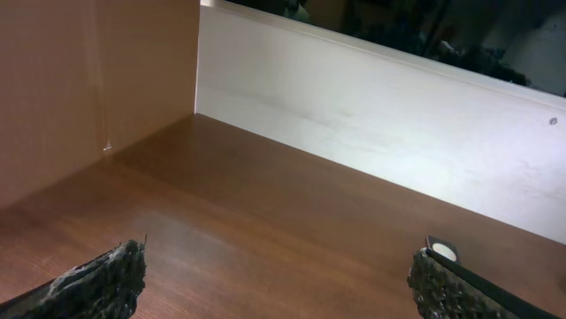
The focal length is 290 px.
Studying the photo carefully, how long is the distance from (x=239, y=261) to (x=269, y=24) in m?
0.68

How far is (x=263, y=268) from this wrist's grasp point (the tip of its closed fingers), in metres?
0.47

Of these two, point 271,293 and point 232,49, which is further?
point 232,49

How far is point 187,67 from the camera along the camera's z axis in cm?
92.6

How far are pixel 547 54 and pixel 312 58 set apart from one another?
618mm

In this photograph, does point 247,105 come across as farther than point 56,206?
Yes

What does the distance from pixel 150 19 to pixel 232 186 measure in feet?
1.51

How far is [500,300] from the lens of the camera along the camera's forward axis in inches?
2.46

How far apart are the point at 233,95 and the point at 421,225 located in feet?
2.34

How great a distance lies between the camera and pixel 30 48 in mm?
470

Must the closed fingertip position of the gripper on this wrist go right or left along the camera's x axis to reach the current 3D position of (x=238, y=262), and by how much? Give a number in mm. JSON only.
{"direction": "left", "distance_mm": 83}

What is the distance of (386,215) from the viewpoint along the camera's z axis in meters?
0.78

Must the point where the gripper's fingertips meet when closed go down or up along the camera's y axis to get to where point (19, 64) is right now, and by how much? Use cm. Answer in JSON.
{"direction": "up", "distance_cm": 19.0}

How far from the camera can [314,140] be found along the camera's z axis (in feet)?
3.21

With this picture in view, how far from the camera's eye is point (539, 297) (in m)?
0.65

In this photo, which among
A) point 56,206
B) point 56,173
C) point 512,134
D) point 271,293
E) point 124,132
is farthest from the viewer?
point 512,134

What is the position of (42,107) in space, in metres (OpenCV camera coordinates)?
(-0.440, -0.096, 0.516)

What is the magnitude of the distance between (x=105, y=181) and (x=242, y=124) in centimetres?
50.2

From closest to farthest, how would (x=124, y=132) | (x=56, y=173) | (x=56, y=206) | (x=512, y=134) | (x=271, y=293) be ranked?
(x=271, y=293) → (x=56, y=206) → (x=56, y=173) → (x=124, y=132) → (x=512, y=134)

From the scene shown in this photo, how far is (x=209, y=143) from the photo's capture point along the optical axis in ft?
2.90

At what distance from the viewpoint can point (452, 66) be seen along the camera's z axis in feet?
2.63

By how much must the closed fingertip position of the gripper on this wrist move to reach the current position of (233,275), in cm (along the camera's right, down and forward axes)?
(-8.7, 16.7, 40.8)

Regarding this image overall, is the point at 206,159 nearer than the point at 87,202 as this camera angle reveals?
No

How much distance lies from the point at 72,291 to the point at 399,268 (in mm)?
663

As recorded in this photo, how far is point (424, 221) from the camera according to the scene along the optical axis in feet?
2.64

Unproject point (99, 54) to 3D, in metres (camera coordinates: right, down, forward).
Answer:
(-0.388, -0.223, 0.598)

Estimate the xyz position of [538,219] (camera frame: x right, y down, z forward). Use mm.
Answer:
(789, 182, 882)
